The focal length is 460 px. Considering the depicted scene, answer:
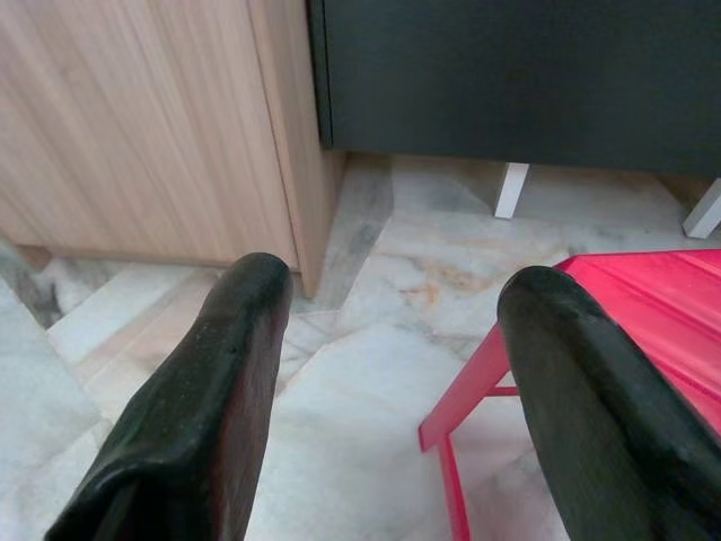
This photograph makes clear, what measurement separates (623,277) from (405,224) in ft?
2.176

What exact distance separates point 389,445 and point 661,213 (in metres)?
0.804

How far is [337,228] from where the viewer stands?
0.993 meters

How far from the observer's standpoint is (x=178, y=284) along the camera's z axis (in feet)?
2.960

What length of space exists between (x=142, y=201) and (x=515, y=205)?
72.1 centimetres

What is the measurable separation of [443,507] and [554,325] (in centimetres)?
66.2

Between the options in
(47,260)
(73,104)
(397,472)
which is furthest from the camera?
(47,260)

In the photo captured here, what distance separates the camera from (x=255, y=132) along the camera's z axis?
1.953ft

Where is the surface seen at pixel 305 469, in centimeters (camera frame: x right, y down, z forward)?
(-8.3, 29.8, 68.5)

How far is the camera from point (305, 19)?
63.4 cm

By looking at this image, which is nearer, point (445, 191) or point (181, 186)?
point (181, 186)

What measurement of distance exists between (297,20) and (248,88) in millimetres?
137

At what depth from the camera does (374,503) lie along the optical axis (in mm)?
654

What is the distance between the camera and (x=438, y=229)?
0.989m

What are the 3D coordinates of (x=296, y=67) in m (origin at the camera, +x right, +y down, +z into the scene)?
(-0.087, -0.276, 0.620)

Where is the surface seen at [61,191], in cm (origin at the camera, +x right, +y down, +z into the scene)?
(-47.5, -12.7, 73.0)

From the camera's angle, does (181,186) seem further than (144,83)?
Yes

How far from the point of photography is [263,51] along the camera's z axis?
1.689 feet

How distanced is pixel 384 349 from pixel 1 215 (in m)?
0.703

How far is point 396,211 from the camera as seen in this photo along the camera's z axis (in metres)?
1.025

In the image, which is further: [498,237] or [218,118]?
[498,237]

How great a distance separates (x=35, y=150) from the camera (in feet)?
2.196

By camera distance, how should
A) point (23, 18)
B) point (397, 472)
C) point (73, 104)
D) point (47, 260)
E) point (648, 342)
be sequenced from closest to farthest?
point (648, 342) → point (23, 18) → point (73, 104) → point (397, 472) → point (47, 260)
